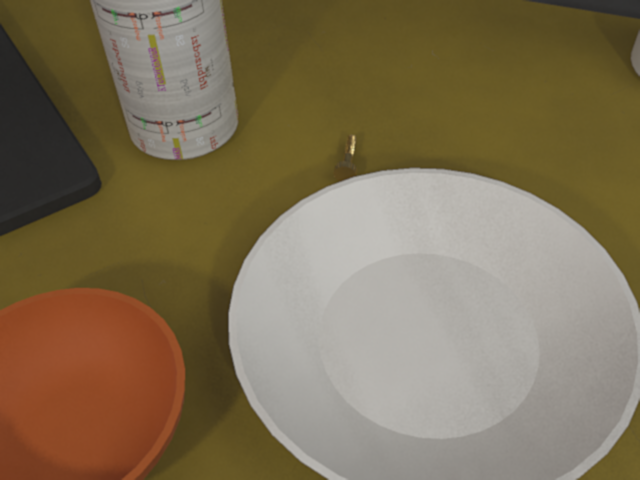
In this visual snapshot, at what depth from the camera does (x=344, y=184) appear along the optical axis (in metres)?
0.338

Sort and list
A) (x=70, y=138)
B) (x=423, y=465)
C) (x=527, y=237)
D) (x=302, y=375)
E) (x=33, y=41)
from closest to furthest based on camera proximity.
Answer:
1. (x=423, y=465)
2. (x=302, y=375)
3. (x=527, y=237)
4. (x=70, y=138)
5. (x=33, y=41)

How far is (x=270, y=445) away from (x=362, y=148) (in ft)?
0.582

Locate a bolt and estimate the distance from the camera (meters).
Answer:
(347, 165), 0.366 meters

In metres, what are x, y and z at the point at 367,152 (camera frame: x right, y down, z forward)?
(0.026, -0.048, 0.389)

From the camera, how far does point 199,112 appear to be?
0.363 m

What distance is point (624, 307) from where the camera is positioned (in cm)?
28.9

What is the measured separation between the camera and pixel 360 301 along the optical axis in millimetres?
319

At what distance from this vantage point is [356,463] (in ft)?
0.835

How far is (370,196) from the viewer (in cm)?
34.0

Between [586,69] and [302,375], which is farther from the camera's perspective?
[586,69]

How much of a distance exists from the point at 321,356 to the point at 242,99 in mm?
186

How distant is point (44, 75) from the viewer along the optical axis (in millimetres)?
444

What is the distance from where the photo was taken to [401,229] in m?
0.339

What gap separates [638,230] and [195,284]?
0.704ft

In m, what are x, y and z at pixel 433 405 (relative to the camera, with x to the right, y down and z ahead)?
(0.045, 0.066, 0.284)

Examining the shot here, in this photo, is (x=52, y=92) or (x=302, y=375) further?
(x=52, y=92)

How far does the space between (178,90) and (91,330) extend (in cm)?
12.4
